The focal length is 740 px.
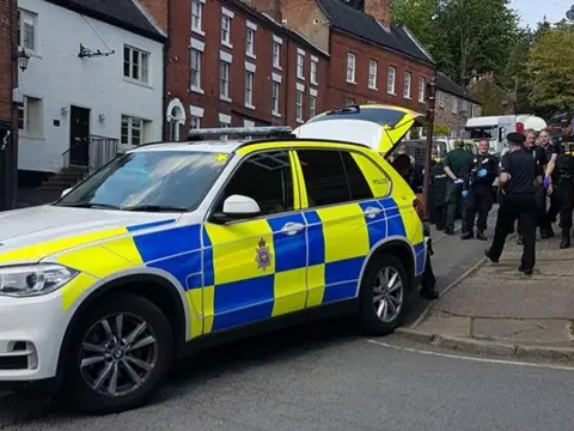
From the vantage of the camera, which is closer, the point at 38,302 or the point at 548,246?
the point at 38,302

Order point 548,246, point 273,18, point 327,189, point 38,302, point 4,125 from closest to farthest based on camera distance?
point 38,302 → point 327,189 → point 548,246 → point 4,125 → point 273,18

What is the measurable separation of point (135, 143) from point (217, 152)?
2320 cm

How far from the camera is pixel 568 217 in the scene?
1139cm

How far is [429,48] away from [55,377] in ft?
225

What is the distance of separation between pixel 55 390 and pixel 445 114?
56958 millimetres

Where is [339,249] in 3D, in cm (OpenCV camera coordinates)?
(43, 28, 608)

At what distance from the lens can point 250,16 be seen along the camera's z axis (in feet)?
113

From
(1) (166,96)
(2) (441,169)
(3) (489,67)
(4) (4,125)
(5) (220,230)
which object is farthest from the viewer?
(3) (489,67)

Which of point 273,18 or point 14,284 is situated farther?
point 273,18

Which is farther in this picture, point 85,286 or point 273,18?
point 273,18

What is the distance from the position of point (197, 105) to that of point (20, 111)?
9.10 meters

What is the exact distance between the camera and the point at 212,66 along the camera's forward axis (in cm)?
3150

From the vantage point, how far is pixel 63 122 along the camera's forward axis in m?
24.2

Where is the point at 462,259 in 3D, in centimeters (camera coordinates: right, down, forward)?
(264, 66, 1125)

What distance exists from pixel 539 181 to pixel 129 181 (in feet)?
19.9

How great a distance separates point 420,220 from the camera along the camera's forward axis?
726 centimetres

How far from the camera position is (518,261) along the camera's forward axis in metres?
10.5

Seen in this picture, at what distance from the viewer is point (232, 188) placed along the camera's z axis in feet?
17.7

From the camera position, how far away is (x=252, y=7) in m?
37.8

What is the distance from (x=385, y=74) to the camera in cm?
4925

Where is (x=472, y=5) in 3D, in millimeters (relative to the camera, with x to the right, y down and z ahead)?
(17096, -19315, 68561)

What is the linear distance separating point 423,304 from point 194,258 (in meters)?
3.90
